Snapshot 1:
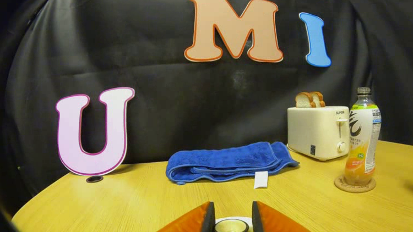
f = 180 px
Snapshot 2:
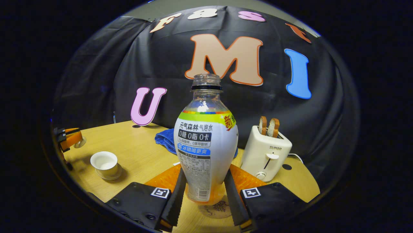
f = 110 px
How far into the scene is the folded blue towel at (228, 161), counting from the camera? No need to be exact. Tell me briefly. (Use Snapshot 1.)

Maybe 44 cm.

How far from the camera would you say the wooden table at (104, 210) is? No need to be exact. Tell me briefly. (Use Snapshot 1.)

Approximately 26 cm.

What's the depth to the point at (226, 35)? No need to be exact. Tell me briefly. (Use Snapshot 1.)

54 cm or so.

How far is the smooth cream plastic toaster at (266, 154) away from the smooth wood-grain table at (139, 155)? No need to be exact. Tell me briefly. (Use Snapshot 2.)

Straight line: 42 cm.

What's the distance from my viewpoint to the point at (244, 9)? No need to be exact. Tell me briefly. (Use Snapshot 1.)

Close to 55 cm.

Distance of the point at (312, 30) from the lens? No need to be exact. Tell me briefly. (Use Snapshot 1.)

Roughly 62 cm from the viewpoint.

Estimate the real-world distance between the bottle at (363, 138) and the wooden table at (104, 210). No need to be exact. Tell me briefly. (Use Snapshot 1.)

Somewhere around 51 cm.

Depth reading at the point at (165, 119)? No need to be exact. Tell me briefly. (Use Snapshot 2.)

Approximately 71 cm.

